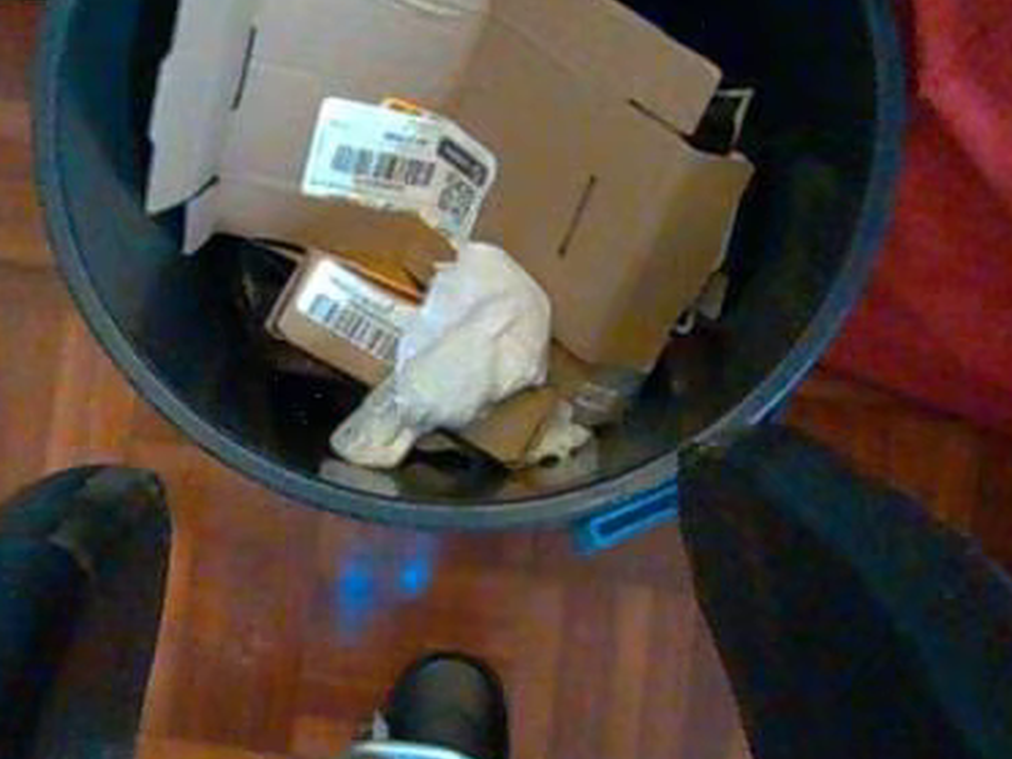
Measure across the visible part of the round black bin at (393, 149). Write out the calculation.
Actual size ~ 28.9 cm
Edge pixels: (39, 149), (896, 149)
Size in the image = 896 - 39 = 857 px
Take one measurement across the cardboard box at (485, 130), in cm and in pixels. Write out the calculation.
Actual size ~ 22.6 cm
Edge pixels: (174, 43), (734, 201)
Size in the image = sqrt((734 - 174)**2 + (201 - 43)**2) = 582 px
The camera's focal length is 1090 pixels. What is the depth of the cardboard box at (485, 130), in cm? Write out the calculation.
Depth = focal length * actual size / size in the image = 1090 * 22.6 / 582 = 42.3 cm
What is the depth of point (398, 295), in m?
0.48
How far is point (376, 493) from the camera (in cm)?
37.6
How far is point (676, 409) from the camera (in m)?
0.43
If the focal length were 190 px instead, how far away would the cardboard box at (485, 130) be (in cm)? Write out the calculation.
Depth = focal length * actual size / size in the image = 190 * 22.6 / 582 = 7.4 cm
